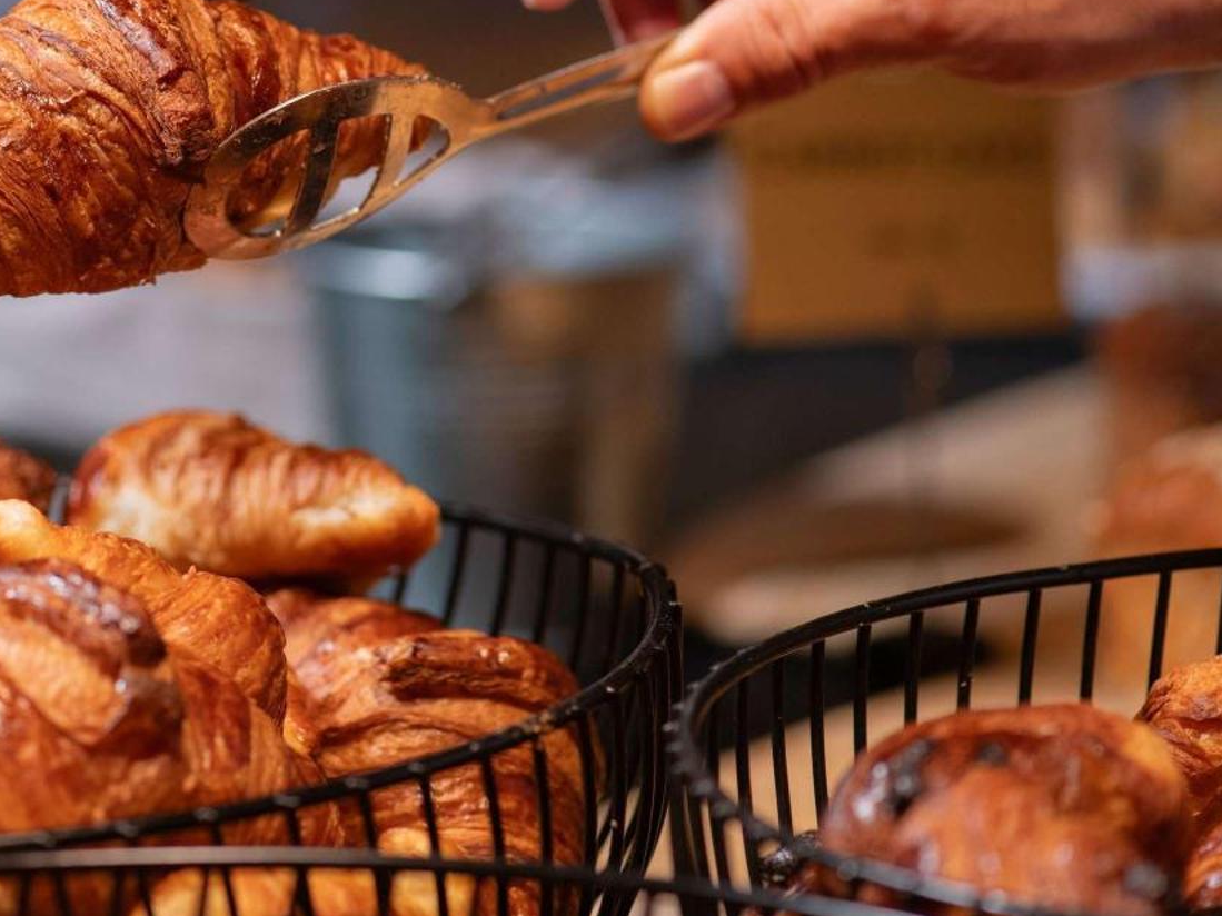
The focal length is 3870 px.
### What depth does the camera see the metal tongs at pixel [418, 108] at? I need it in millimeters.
901

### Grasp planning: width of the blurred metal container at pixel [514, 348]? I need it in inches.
5.0

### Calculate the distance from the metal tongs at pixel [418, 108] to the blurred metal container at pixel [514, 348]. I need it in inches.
17.4

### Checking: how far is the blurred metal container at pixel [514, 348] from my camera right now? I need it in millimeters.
1333

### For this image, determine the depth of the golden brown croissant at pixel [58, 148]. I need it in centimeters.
84.3

